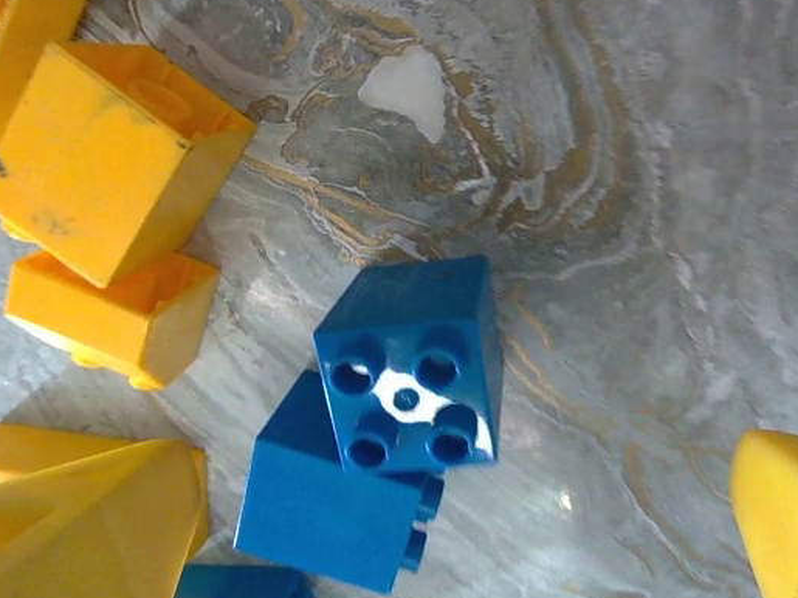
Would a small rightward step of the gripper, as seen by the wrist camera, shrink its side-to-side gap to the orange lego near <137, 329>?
No
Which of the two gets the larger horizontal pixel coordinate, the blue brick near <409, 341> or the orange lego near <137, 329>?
The blue brick
